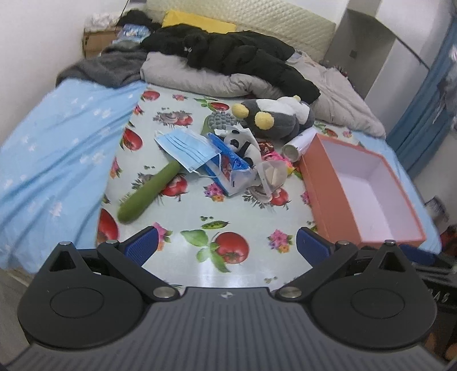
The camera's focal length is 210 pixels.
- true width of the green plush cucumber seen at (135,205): 37 mm.
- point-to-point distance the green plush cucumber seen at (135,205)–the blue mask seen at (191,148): 198 mm.
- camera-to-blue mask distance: 509 mm.
